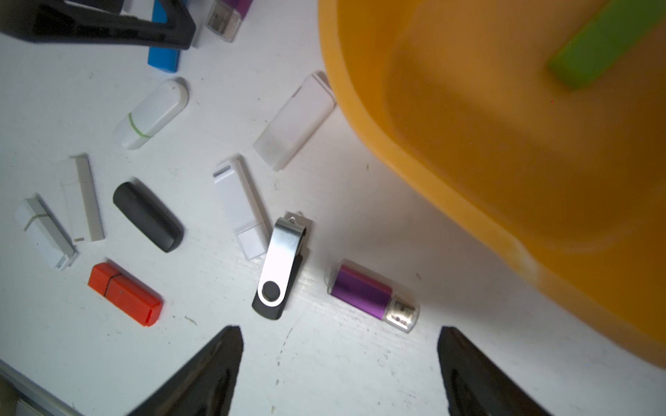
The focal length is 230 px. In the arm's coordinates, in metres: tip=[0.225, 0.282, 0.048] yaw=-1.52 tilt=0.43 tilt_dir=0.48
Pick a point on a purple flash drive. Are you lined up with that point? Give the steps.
Purple flash drive: at (355, 288)
Where the gripper would land: (345, 300)
Gap right in the picture ≈ 0.004 m
Gap up in the picture ≈ 0.007 m
Picture right, in the arm's axes = (cos(yaw), sin(yaw)) = (cos(-1.52), sin(-1.52)) = (0.051, -0.999)
Picture up, in the arm's axes = (-sin(yaw), cos(yaw)) = (0.999, 0.051)
Move = gap right · picture right + gap up · picture up = 0.004 · (0.051, -0.999) + 0.007 · (0.999, 0.051) = (0.007, -0.004) m
New position = tip + move = (0.225, 0.282) + (0.007, -0.004) = (0.232, 0.278) m
Distance to move = √(0.007² + (-0.004)²) = 0.008 m
Lined up (within 0.02 m)? 0.008 < 0.02, so yes
